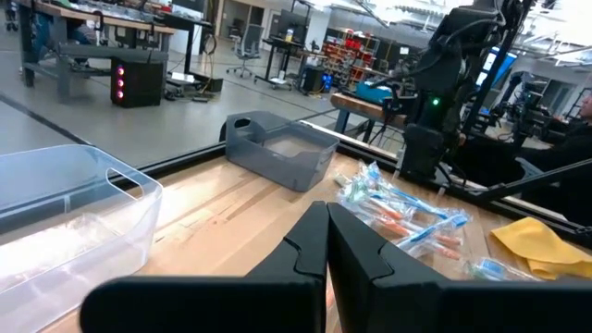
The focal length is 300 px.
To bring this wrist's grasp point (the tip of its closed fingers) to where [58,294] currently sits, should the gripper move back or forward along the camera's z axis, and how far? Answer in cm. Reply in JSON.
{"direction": "forward", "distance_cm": 11.5}

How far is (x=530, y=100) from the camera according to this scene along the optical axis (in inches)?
55.16

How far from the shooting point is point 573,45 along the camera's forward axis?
3.698 m

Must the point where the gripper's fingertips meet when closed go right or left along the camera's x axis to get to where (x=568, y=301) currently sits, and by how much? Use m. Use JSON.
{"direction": "right", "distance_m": 0.022}

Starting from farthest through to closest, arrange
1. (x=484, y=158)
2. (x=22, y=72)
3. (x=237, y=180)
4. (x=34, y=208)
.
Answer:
(x=22, y=72)
(x=484, y=158)
(x=237, y=180)
(x=34, y=208)

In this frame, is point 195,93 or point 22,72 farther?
point 195,93

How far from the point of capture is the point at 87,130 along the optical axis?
2540 millimetres

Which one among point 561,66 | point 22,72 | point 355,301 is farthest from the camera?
point 561,66

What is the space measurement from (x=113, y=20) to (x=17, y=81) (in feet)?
4.245

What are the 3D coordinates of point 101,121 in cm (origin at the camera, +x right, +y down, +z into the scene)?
(-184.6, -44.5, 279.1)

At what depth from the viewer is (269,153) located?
526 mm

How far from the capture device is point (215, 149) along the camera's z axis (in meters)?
0.575

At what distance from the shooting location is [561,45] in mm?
3761

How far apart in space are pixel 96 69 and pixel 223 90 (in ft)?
6.478

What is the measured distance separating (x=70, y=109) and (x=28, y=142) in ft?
2.953

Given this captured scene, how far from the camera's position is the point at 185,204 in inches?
16.38

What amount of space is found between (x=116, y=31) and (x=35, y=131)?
161.7 cm

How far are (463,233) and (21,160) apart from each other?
0.634 meters

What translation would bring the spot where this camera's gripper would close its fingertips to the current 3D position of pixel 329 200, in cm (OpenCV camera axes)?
(4.7, 3.7, 42.6)

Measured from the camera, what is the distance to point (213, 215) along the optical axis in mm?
411

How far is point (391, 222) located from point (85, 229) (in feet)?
1.321

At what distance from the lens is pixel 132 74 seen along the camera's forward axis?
3.154 metres

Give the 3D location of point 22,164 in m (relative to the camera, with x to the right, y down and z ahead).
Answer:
(-0.263, -0.005, 0.284)

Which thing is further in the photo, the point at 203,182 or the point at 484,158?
the point at 484,158

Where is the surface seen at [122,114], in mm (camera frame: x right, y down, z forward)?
(-1817, -568, 3085)

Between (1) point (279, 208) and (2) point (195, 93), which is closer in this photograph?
(1) point (279, 208)

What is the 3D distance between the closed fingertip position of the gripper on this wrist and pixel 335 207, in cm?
1.0
